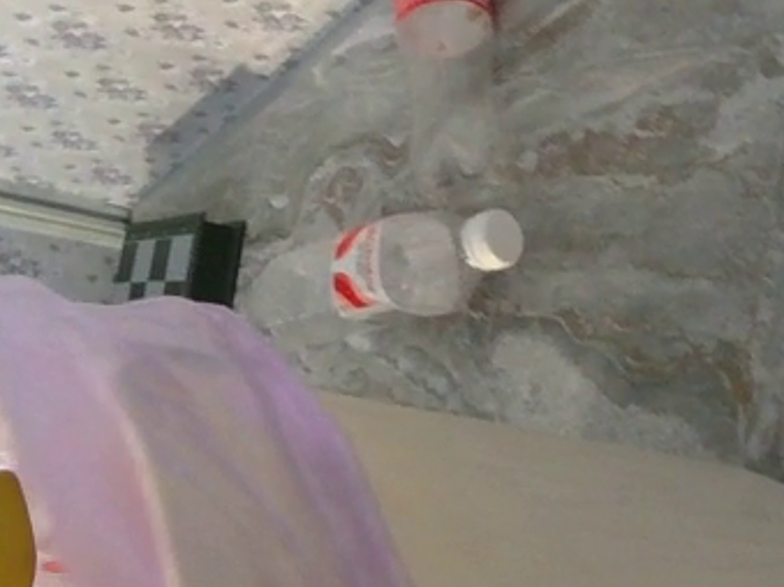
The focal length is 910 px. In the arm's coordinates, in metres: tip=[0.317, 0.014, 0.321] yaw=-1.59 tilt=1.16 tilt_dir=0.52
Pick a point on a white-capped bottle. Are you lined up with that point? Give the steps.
White-capped bottle: at (419, 264)
Where the gripper would land, going straight down: right of the picture
Gap right in the picture ≈ -0.302 m
Gap up in the picture ≈ 0.173 m
Picture right, in the arm's axes = (cos(yaw), sin(yaw)) = (cos(-1.59), sin(-1.59)) = (-0.019, -1.000)
Picture up, in the arm's axes = (-sin(yaw), cos(yaw)) = (1.000, -0.019)
Move = gap right × picture right + gap up × picture up = -0.302 × (-0.019, -1.000) + 0.173 × (1.000, -0.019) = (0.179, 0.299) m
New position = tip + move = (0.317, 0.014) + (0.179, 0.299) = (0.496, 0.313) m
Distance to move = √(0.179² + 0.299²) = 0.348 m
Lined up (within 0.02 m)? 0.348 ≥ 0.02, so no
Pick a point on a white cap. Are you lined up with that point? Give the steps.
White cap: at (491, 234)
Where the gripper would land, going straight down: right of the picture
Gap right in the picture ≈ -0.247 m
Gap up in the picture ≈ 0.175 m
Picture right, in the arm's axes = (cos(yaw), sin(yaw)) = (cos(-1.59), sin(-1.59)) = (-0.019, -1.000)
Picture up, in the arm's axes = (-sin(yaw), cos(yaw)) = (1.000, -0.019)
Move = gap right × picture right + gap up × picture up = -0.247 × (-0.019, -1.000) + 0.175 × (1.000, -0.019) = (0.180, 0.244) m
New position = tip + move = (0.317, 0.014) + (0.180, 0.244) = (0.497, 0.258) m
Distance to move = √(0.180² + 0.244²) = 0.303 m
Lined up (within 0.02 m)? 0.303 ≥ 0.02, so no
